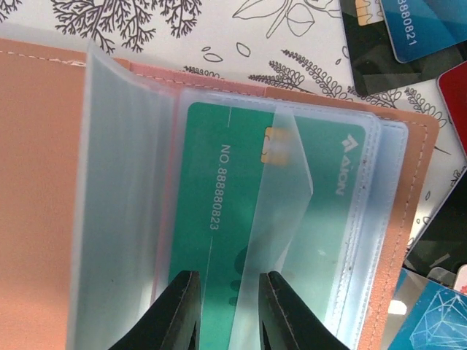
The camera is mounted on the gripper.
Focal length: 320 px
Query: Counting objects from the left edge of the photo, would the black card at pixel (381, 74) be counted before the red card at pixel (462, 84)?
Result: Yes
Query: Before grasping, the arm should get the black card at pixel (381, 74) into the image centre. Should the camera yaw right or left?
Result: Right
Query: If the robot grabbed the red card at pixel (462, 84) when it meant to grab the teal card at pixel (228, 131), did it err to the right or left?
Result: Right
